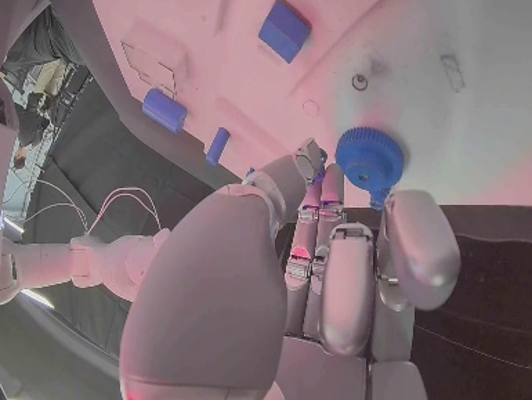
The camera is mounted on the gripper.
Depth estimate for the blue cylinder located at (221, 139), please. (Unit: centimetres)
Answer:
21.3 cm.
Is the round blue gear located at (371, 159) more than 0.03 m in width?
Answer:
Yes.
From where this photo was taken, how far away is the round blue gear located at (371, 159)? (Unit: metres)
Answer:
0.129 m.
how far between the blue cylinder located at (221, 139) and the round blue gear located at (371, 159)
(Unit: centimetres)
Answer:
16.6 cm.
